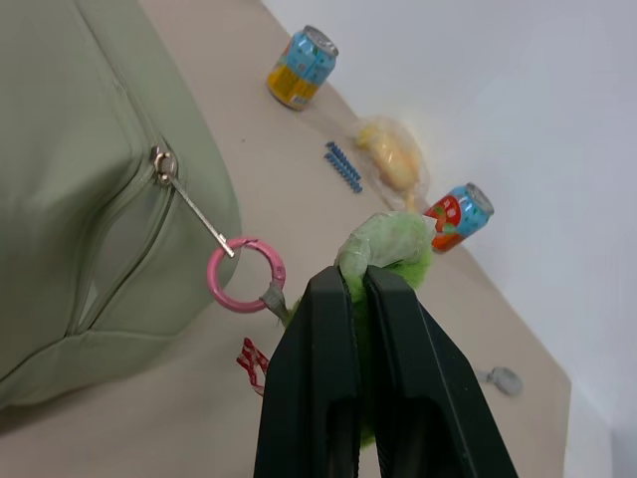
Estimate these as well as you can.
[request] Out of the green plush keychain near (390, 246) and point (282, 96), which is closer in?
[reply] The green plush keychain near (390, 246).
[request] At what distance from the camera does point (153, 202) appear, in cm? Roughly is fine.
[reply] 13 cm.
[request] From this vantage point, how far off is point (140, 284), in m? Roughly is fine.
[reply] 0.15 m.
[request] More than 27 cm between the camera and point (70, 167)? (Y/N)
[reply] N.
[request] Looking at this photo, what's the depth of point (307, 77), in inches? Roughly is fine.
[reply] 19 in.
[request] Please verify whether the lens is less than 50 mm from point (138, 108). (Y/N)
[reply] N.
